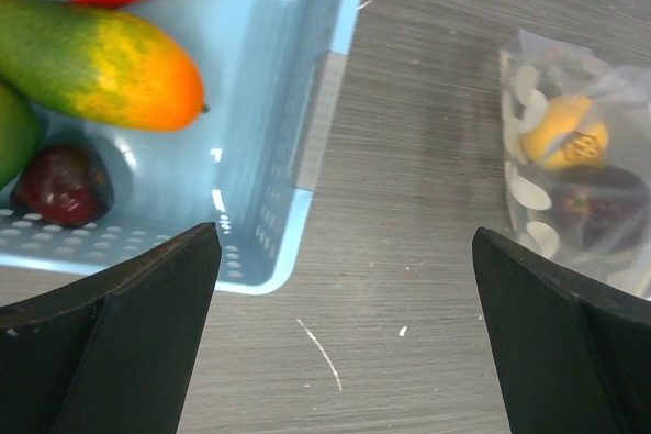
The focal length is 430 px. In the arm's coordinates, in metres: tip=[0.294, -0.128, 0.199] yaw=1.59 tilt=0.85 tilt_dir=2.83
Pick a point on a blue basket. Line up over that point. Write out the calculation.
Blue basket: at (320, 118)
Going straight down, the gripper lands at: (281, 196)
Offset right in the picture ≈ 0.019 m
Offset up in the picture ≈ 0.046 m
Picture right, in the arm's axes = (cos(yaw), sin(yaw)) = (cos(1.59), sin(1.59)) = (-0.019, 1.000)
Picture up, in the arm's axes = (-sin(yaw), cos(yaw)) = (-1.000, -0.019)
Move = offset right × picture right + offset up × picture up = 0.019 × (-0.019, 1.000) + 0.046 × (-1.000, -0.019) = (-0.046, 0.018) m
Goal = tip + move = (0.294, -0.128) + (-0.046, 0.018) = (0.248, -0.110) m
Length of the move = √((-0.046)² + 0.018²) = 0.049 m
Lined up already (within 0.02 m)? 0.049 ≥ 0.02, so no
